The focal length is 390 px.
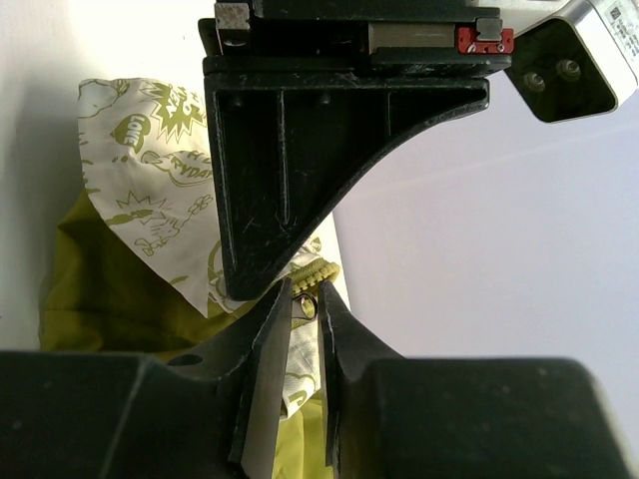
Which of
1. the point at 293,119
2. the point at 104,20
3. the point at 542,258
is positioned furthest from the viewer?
the point at 542,258

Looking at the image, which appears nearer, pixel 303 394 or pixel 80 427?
pixel 80 427

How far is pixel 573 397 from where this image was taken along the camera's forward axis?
0.03 m

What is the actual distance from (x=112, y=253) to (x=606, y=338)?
31.18 inches

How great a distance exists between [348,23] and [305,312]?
0.346 feet

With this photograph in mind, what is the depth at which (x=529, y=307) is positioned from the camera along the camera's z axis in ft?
2.41

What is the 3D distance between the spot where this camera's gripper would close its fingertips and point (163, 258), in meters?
0.09

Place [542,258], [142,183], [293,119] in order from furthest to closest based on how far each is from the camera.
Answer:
[542,258] > [142,183] > [293,119]

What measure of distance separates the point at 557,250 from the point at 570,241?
27mm

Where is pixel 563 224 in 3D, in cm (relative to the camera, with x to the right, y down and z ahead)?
(45.4, -4.0, 72.3)

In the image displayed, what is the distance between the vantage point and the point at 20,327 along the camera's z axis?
21.0cm

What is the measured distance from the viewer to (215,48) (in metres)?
0.13

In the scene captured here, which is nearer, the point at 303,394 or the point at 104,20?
the point at 303,394

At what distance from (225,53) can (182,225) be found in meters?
0.11

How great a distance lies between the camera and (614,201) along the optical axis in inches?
27.34

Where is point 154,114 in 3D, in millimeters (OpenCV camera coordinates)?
(-105, -83, 247)

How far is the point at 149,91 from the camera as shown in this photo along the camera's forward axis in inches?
9.98

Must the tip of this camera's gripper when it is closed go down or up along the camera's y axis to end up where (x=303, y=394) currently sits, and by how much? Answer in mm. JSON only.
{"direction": "down", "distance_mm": 42}

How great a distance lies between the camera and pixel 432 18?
11.9cm

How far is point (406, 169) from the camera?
839mm

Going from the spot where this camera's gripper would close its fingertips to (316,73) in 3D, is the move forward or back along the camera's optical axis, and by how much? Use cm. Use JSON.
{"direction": "back", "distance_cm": 2.4}

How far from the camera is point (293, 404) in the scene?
0.493 feet

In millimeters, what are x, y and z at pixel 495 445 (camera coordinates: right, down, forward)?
(14, 16, 30)

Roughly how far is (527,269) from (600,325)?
0.15 metres

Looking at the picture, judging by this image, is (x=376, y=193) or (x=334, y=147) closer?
(x=334, y=147)

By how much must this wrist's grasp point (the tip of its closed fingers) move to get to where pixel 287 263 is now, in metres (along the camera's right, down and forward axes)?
(-0.007, -0.009, 0.004)
